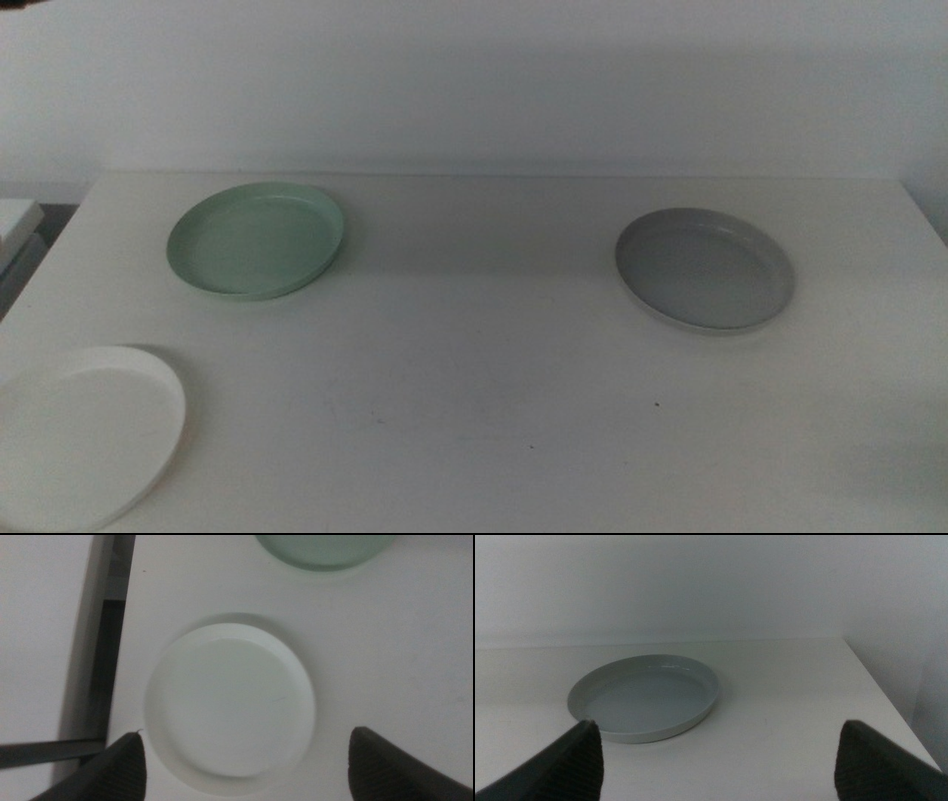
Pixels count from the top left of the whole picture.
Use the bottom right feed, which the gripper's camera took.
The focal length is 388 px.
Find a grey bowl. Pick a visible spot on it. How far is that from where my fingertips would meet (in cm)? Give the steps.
Where the fingertips would meet: pixel (720, 748), depth ~ 11.9 cm
Grey bowl: pixel (646, 698), depth ~ 49.3 cm
Ahead = object depth - fingertip depth = 49.3 - 11.9 = 37.4 cm
Right of the fingertips ~ -7.4 cm
Down from the fingertips ~ 3.6 cm
Distance = sqrt(ahead**2 + right**2 + down**2) = sqrt(37.4**2 + (-7.4)**2 + 3.6**2) = 38.3 cm
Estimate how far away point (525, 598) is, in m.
0.644
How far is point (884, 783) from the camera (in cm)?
9.1
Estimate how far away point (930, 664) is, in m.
0.646
